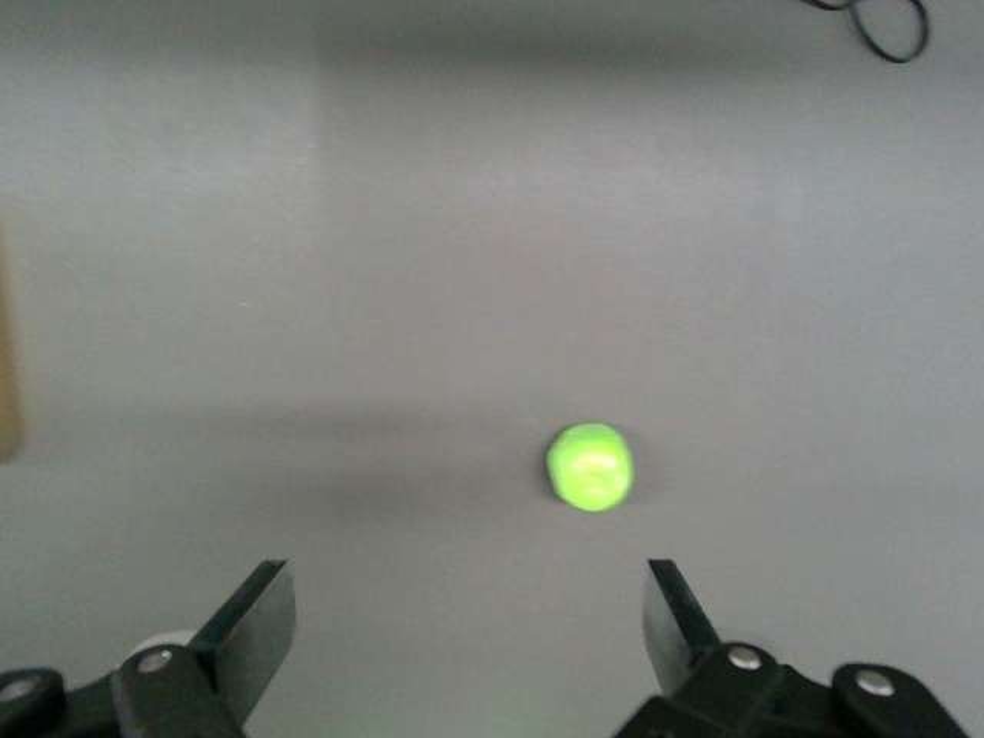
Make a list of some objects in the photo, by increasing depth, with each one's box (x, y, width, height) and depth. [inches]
1. bright green ball: [546, 423, 87, 89], 20.2 in
2. tan wooden object: [0, 243, 23, 218], 23.0 in

